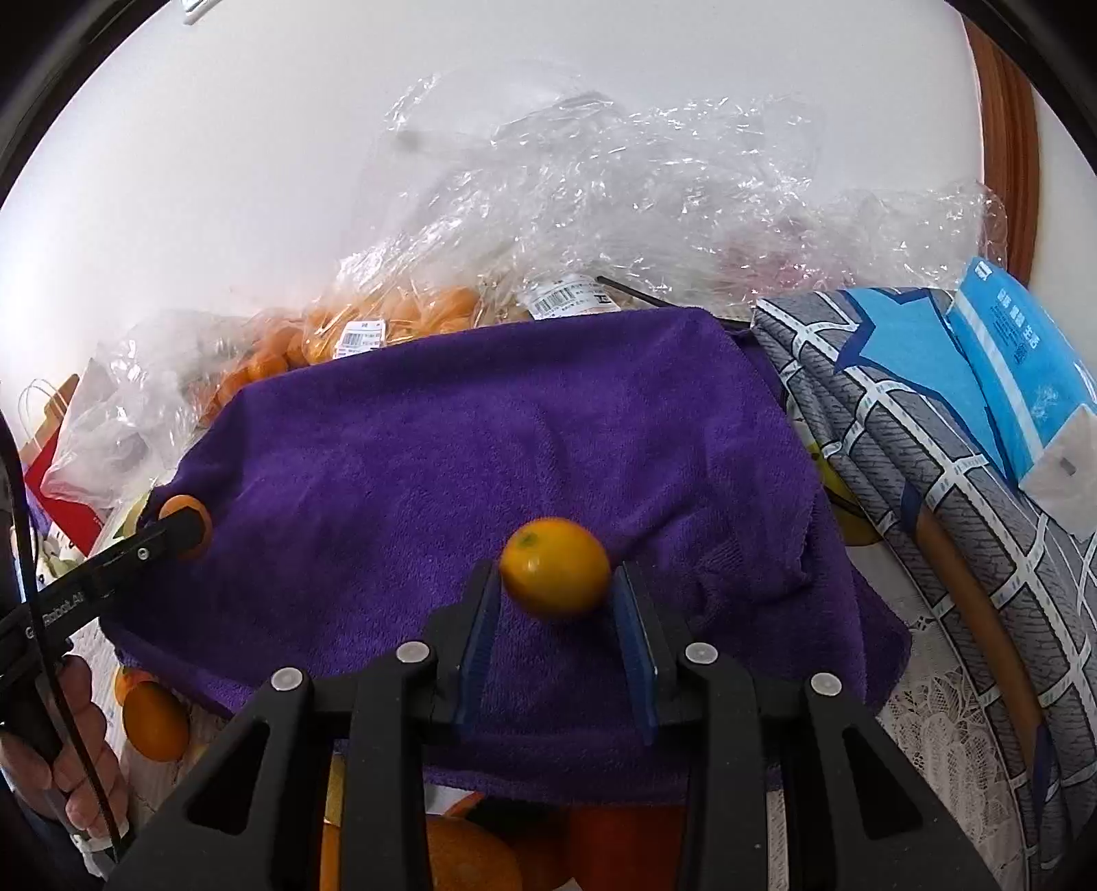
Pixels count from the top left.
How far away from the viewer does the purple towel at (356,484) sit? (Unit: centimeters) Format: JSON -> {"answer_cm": 20.1}
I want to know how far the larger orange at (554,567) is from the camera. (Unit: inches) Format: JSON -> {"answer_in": 4.3}
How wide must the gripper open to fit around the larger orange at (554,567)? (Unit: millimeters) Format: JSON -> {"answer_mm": 31}
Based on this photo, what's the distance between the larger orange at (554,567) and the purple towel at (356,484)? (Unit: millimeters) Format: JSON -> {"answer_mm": 138}
